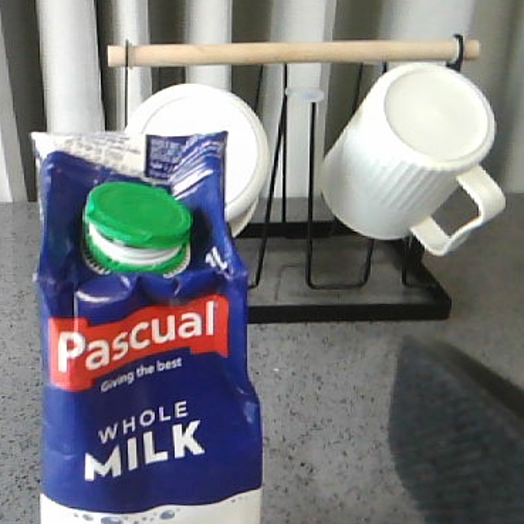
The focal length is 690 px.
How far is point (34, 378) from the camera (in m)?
0.425
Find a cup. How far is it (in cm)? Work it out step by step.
Position in the image: (416, 139)
Edge pixels: (377, 237), (477, 88)
Size in the image = sqrt((477 - 377)^2 + (237 - 88)^2) = 179 px
True size ≈ 11.3 cm
Depth = focal length * true size / size in the image = 690 * 11.3 / 179 = 43.6 cm
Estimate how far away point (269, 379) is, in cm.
42.4
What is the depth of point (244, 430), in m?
0.206
